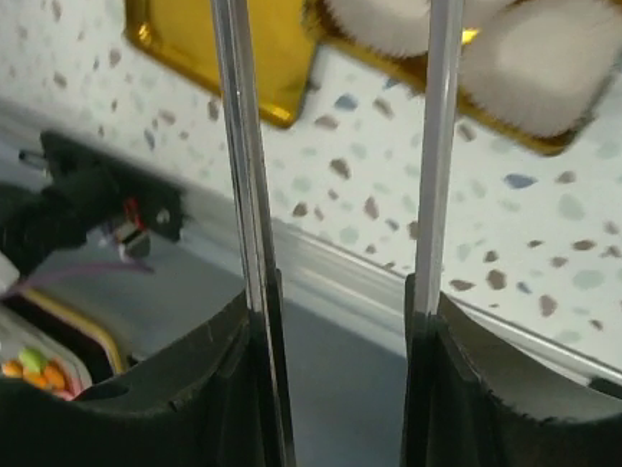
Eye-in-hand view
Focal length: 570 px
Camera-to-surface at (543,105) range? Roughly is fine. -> About 296 mm
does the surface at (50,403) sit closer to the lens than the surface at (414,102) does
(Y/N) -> Y
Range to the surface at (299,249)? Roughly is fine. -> About 524 mm
